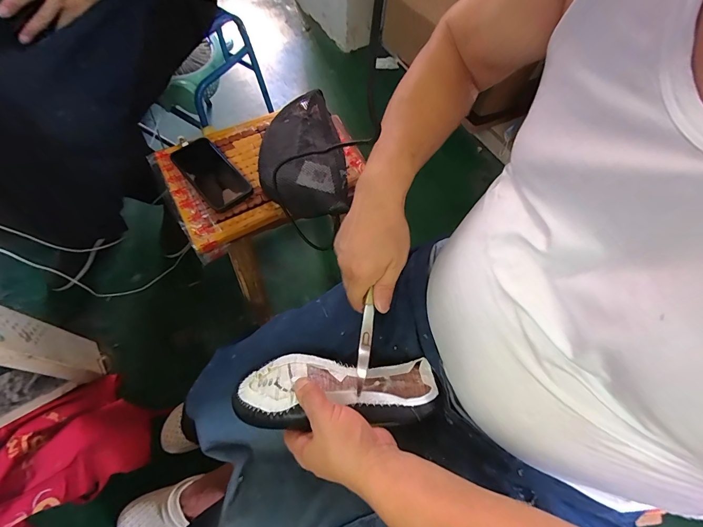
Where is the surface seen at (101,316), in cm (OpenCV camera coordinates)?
(-66.1, 14.1, 90.3)

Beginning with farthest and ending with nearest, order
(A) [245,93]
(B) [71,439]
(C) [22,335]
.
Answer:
(A) [245,93], (B) [71,439], (C) [22,335]

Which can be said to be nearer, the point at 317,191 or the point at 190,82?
the point at 317,191

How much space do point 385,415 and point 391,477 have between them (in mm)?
84

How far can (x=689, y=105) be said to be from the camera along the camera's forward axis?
0.17 metres

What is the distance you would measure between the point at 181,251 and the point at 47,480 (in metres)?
0.59

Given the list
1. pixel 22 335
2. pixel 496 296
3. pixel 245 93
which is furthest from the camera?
pixel 245 93

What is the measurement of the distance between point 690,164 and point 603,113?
2.38 inches

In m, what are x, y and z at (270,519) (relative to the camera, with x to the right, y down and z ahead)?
(-0.086, 0.272, 0.363)

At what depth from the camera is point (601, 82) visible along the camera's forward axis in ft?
0.68

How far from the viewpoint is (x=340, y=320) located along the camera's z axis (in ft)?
1.41

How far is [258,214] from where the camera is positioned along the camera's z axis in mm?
604

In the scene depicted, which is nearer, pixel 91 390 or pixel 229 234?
pixel 229 234

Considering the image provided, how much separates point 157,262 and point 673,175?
1.13 m

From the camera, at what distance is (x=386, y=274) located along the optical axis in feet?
1.19

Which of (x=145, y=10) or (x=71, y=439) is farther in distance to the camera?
(x=71, y=439)

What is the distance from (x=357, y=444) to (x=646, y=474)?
0.21 m

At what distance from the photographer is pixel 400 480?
273 millimetres

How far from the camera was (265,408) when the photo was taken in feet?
1.18

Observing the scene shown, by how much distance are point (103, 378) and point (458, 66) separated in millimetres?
994

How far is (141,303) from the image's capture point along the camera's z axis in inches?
36.38

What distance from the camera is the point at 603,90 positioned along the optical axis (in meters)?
0.20

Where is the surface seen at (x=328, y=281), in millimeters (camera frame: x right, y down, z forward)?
(-69, 53, 1024)
